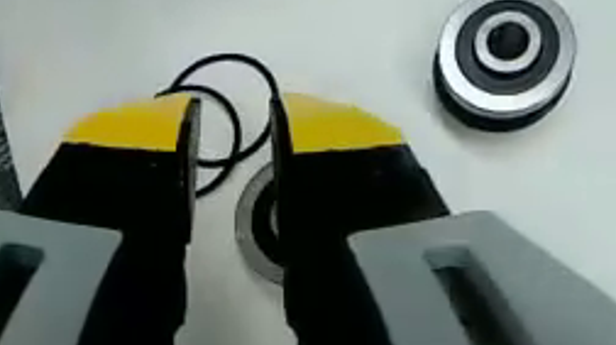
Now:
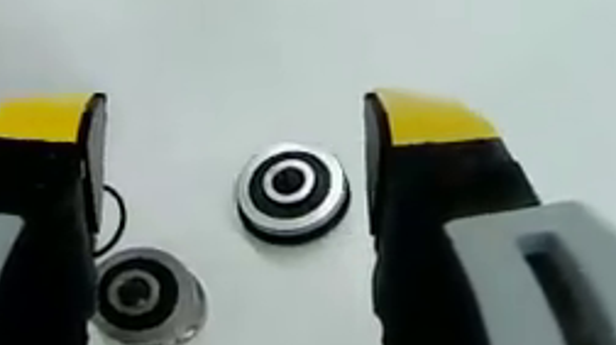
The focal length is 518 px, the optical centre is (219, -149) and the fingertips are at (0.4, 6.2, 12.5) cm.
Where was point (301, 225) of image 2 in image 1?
[520, 105]
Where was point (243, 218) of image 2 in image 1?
[441, 95]
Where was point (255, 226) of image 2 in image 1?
[459, 104]
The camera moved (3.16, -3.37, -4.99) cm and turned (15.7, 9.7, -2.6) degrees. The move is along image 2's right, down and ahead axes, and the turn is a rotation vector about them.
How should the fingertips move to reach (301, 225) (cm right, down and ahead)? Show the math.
Same point in image 1: (520, 105)
Lens distortion: too large to triangulate
Depth ~ 14.8 cm
Right of the camera ~ 3.0 cm
Down from the camera ~ 13.3 cm
Offset = (right, down, depth) - fingertips = (3.0, 13.3, 14.8) - (0.4, 6.2, 12.5) = (2.6, 7.1, 2.3) cm
Is that point where the fingertips would close? no
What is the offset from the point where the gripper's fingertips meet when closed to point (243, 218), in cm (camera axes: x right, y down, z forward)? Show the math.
Same point in image 1: (441, 95)
Lens distortion: too large to triangulate
Depth ~ 16.3 cm
Right of the camera ~ 0.9 cm
Down from the camera ~ 14.1 cm
Offset = (right, down, depth) - fingertips = (0.9, 14.1, 16.3) - (0.4, 6.2, 12.5) = (0.5, 7.9, 3.8) cm
Is that point where the fingertips would close? no
